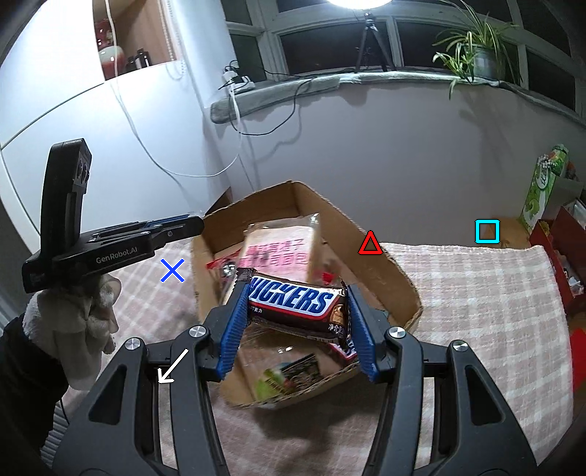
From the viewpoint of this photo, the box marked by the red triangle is 21 centimeters away.
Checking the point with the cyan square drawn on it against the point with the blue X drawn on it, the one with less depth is the point with the blue X drawn on it.
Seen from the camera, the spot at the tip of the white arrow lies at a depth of 19 centimeters.
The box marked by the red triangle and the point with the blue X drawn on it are 31 centimeters apart.
